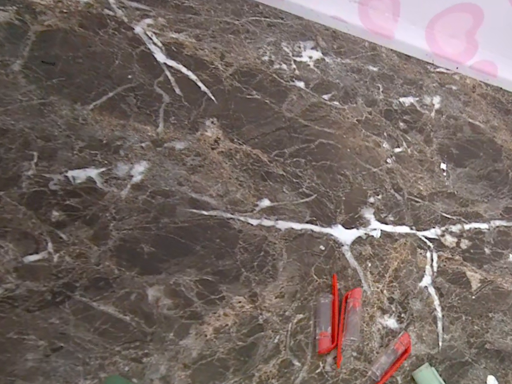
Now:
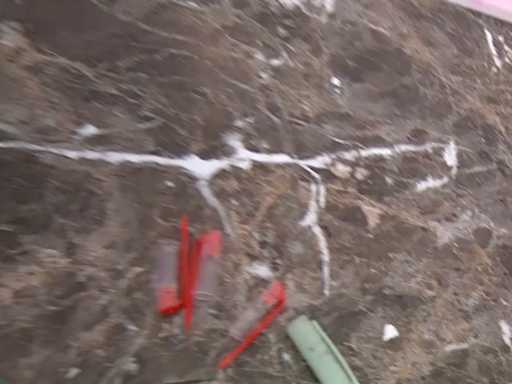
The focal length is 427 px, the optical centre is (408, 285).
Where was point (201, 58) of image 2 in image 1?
[343, 147]
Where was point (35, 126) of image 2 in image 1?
[228, 199]
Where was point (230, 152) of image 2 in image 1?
[365, 223]
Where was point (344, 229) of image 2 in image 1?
[453, 290]
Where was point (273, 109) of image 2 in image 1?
[396, 188]
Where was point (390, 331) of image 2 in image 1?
[491, 381]
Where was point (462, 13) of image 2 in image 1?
out of view
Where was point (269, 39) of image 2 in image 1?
[393, 131]
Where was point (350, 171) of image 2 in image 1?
[456, 242]
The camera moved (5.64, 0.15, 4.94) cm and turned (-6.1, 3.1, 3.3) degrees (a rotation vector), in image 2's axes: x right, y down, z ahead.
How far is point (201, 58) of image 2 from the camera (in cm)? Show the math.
Match in image 1: (343, 147)
Lens distortion: small, but non-square pixels can throw off triangulation
Depth by eye: about 27.3 cm
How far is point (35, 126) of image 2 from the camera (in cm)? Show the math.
Match in image 1: (228, 199)
Lens distortion: small, but non-square pixels can throw off triangulation
Depth by eye: about 22.3 cm
